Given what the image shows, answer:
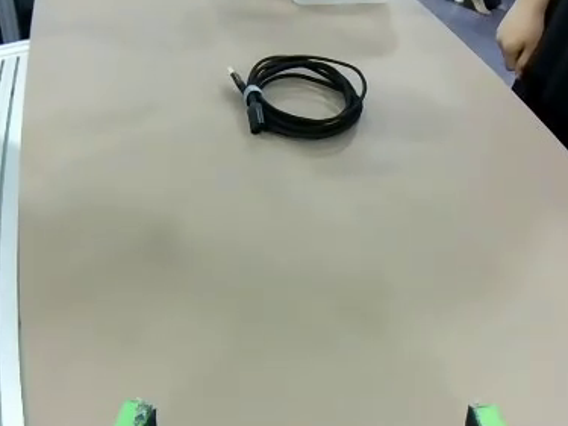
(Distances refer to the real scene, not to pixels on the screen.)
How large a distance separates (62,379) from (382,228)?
292 mm

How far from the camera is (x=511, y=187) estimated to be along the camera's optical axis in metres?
0.54

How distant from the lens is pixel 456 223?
0.49 meters

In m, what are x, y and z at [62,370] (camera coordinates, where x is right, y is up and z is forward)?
(-0.157, -0.109, 0.354)

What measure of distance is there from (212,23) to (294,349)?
0.50 m

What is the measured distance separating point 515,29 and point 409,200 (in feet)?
1.81

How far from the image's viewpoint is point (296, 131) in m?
0.55

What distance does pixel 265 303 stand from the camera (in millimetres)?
411

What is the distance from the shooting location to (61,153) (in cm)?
51.1

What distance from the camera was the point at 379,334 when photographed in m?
0.40

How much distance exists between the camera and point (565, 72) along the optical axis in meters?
0.76

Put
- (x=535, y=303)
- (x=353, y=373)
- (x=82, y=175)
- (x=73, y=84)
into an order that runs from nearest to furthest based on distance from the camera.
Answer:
1. (x=353, y=373)
2. (x=535, y=303)
3. (x=82, y=175)
4. (x=73, y=84)

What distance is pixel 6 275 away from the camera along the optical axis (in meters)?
0.58

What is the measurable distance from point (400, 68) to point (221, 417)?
0.50 m

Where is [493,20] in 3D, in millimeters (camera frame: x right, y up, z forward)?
(1272, 1205, 3077)

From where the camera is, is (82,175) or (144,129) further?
(144,129)

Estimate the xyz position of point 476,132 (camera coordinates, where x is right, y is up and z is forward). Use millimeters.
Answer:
(218, 94, 597)

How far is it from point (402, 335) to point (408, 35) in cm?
50.1

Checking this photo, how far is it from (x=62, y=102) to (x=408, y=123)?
38.3 cm

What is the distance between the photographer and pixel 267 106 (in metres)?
0.55

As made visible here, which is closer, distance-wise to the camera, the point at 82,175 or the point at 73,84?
the point at 82,175

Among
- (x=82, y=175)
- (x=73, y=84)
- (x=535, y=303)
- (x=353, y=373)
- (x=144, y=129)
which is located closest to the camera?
(x=353, y=373)
